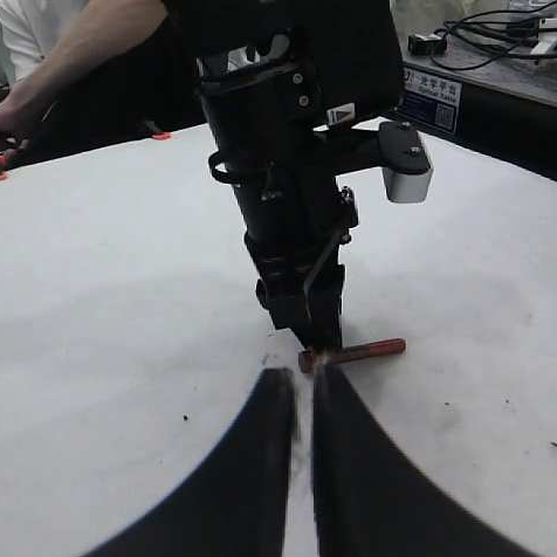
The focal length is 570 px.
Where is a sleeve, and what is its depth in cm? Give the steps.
Pixel: (26, 53)
Opposite edges: (3, 41), (32, 32)
Size in pixels = sqrt((32 - 3)**2 + (41 - 32)**2) = 30 px
Real size ~ 5.5 cm
Distance = focal length * real size / size in pixels = 570 * 5.5 / 30 = 104.5 cm
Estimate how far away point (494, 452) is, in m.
0.321
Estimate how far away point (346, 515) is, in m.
0.069
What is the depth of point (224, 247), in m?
0.506
